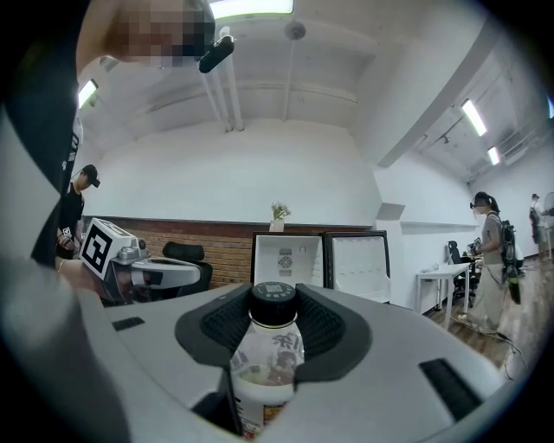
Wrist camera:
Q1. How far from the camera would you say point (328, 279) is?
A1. about 2.1 feet

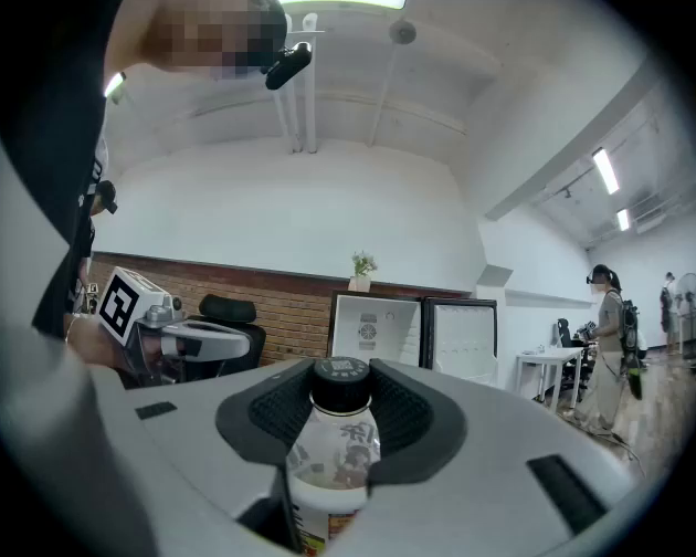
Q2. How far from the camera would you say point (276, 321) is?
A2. about 4.0 feet

